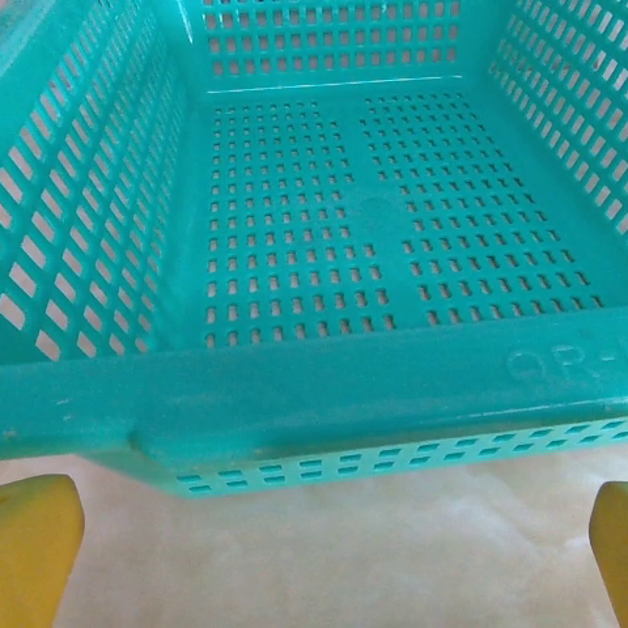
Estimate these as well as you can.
Input: Forward distance along the gripper's axis, fingertips to the teal basket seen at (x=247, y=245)?
a: 301 mm b: 89 mm c: 48 mm d: 163 mm
Output: d
Input: Figure out whether the teal basket lies left or right of the hand.
a: right b: left
Output: b
